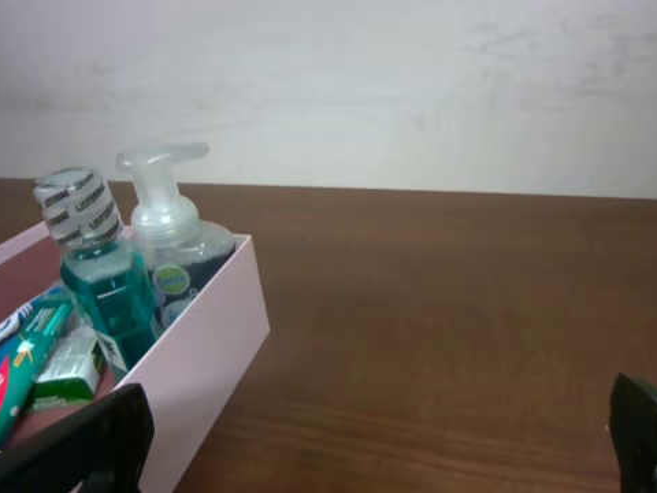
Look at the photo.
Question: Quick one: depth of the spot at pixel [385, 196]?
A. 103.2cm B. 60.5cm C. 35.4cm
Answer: B

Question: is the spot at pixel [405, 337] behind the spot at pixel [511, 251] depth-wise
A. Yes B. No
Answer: B

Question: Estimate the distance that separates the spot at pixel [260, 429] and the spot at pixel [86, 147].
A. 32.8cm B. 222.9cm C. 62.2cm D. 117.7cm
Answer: C

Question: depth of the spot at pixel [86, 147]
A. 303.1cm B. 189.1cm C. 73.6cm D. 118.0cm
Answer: C

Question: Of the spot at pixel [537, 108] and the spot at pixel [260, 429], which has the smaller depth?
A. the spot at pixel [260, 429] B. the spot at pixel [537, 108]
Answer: A

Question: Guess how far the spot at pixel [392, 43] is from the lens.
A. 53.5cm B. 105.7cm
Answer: A

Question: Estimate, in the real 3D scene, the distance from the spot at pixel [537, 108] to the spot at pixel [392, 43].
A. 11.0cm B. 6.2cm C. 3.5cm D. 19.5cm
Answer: D

